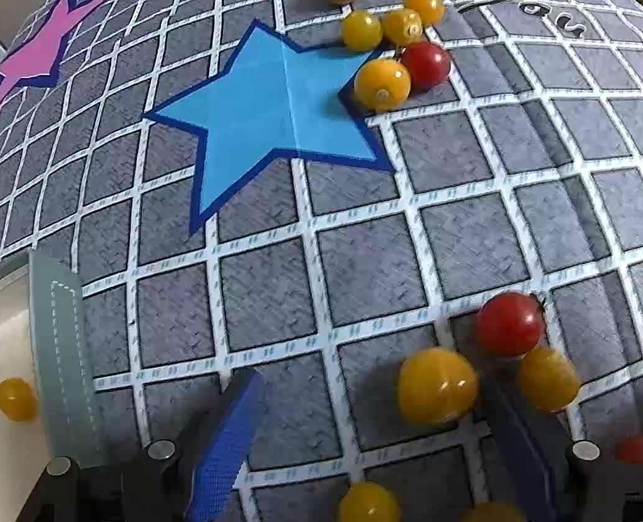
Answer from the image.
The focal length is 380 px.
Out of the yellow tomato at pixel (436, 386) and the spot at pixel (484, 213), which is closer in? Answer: The yellow tomato at pixel (436, 386)
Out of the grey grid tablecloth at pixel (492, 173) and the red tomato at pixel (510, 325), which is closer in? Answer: The red tomato
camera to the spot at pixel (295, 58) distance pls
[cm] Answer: 17.9cm
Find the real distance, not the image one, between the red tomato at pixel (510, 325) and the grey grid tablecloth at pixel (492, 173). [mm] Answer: 66mm
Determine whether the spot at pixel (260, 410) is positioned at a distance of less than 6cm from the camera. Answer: No
